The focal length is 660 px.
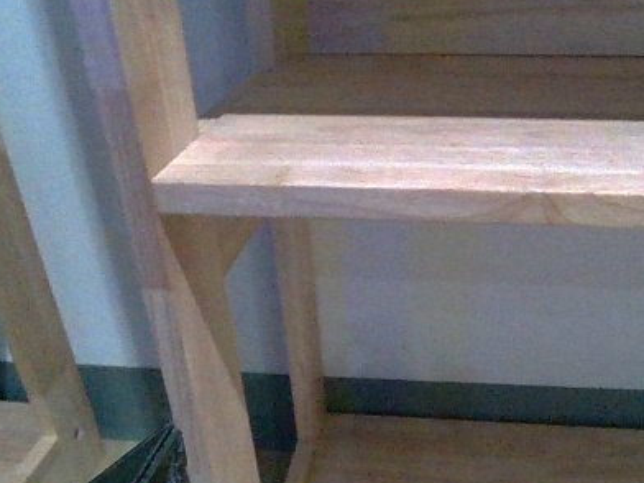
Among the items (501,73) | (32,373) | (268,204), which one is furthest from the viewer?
(32,373)

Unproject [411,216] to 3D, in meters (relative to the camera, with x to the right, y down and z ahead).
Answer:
(0.040, -0.011, 0.290)

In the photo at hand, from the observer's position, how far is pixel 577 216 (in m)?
0.275

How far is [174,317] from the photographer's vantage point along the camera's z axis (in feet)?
1.112

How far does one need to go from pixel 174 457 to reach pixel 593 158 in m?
0.268

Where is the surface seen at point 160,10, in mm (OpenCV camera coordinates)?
(-73, -104, 317)

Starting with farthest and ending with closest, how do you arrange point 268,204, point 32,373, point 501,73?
point 32,373 → point 501,73 → point 268,204

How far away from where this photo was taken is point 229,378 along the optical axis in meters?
0.400

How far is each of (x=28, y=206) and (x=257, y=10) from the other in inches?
13.32

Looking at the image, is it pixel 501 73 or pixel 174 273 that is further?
pixel 501 73

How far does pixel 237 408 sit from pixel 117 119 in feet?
0.656

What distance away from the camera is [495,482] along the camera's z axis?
2.054 ft

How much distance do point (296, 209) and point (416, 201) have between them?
0.054 meters

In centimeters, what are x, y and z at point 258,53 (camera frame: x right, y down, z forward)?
(-4.7, -14.4, 52.7)

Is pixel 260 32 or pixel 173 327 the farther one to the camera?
pixel 260 32

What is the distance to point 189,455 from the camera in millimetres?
378

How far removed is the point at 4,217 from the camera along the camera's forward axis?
0.613 m

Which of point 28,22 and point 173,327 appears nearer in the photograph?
point 173,327

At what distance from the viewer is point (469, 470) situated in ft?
2.103

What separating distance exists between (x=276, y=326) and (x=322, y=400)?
0.115 meters

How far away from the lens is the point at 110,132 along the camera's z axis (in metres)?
0.303

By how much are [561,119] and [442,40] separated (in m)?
0.189

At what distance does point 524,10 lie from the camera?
19.85 inches
